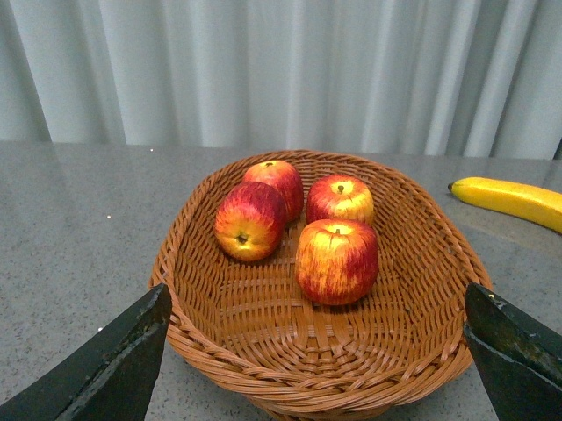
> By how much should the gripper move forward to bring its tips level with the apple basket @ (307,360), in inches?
3.3
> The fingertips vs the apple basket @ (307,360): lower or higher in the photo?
higher
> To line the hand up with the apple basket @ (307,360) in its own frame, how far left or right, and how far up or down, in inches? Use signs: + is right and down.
0.4, 5.6
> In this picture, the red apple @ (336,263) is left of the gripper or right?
right
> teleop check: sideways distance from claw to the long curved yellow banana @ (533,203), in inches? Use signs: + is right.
11.9
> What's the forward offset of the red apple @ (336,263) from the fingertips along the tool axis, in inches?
5.0
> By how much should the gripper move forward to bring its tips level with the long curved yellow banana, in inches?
11.8
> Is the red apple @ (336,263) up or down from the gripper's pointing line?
down
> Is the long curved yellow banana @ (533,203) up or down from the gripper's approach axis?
down
